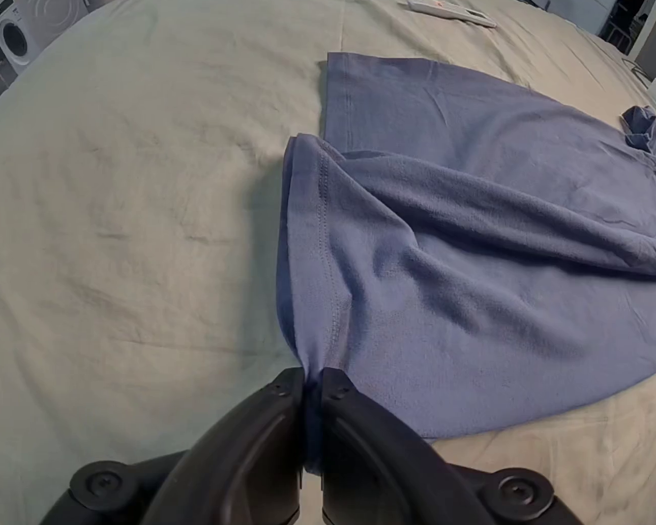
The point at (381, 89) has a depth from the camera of 0.216 m.
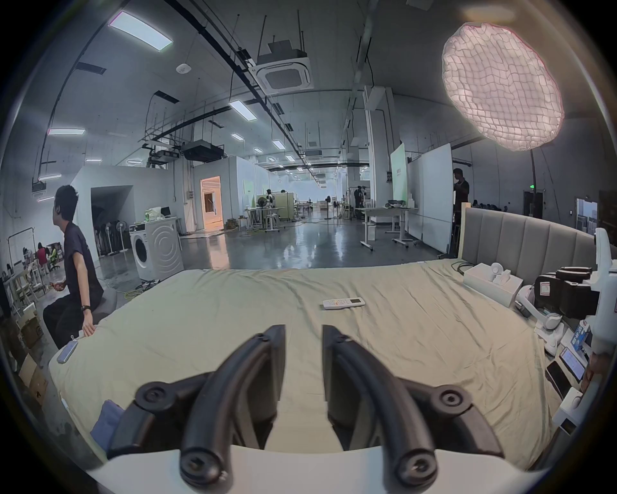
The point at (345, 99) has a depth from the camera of 5.010 m.
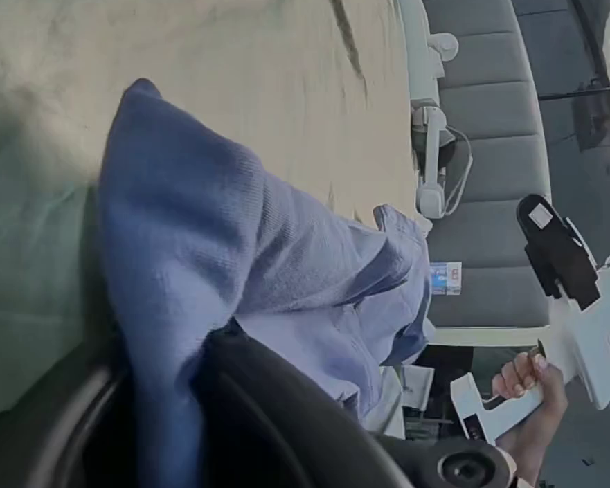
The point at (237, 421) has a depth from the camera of 0.078 m.
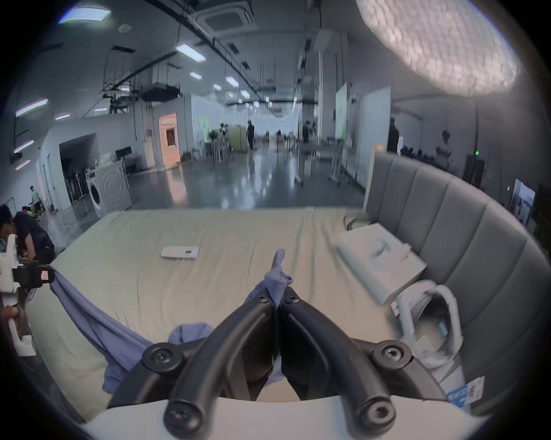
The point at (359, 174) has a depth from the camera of 3.055 m.
